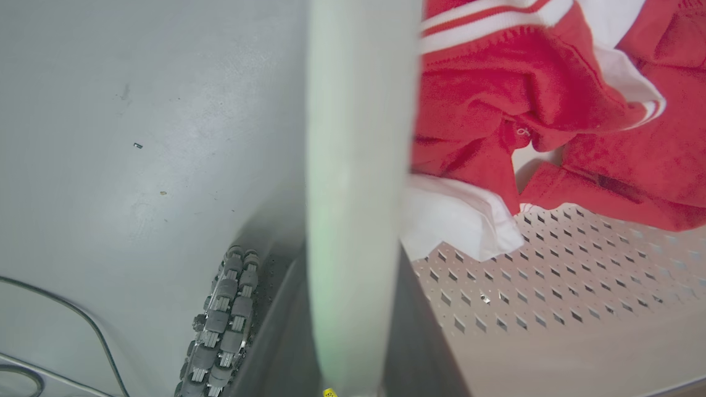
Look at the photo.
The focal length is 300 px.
The actual distance between point (194,100) and point (105,51) is close to 4.5 in.
Of the two, point (194,100) and point (505,179), the one nearest the camera is point (505,179).
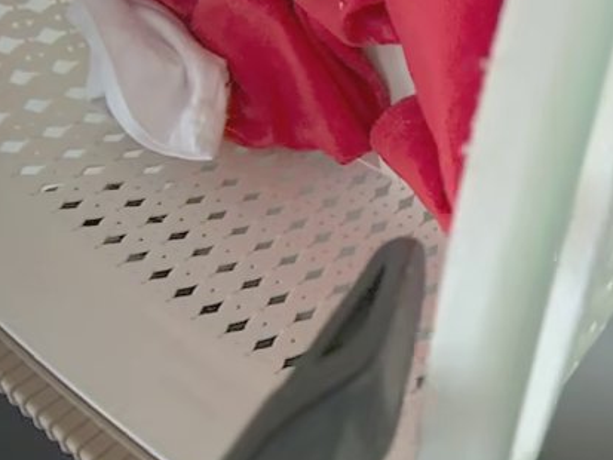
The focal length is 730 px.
The actual distance between point (109,63) and point (290,14) is close to 2.9 in.
